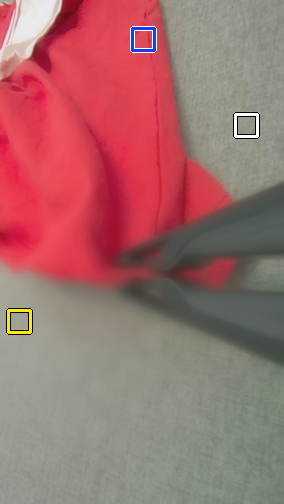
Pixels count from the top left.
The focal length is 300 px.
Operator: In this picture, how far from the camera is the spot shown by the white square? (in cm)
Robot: 13.3 centimetres
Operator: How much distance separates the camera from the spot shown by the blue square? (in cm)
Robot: 18.7 centimetres
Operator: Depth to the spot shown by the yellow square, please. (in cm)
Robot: 16.9 centimetres
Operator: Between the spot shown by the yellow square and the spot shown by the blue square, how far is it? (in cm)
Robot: 18.4 centimetres
